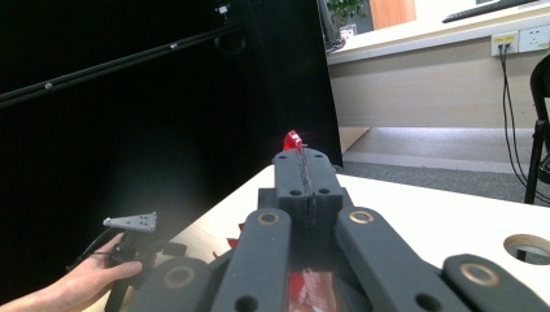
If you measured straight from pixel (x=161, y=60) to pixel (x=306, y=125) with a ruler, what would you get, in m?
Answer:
0.782 metres
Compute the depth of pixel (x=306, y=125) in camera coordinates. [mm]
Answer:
1538 millimetres
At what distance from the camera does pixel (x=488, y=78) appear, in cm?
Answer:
124.5 centimetres
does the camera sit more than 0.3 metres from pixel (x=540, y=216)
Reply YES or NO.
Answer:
YES
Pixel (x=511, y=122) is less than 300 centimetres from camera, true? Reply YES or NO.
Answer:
YES
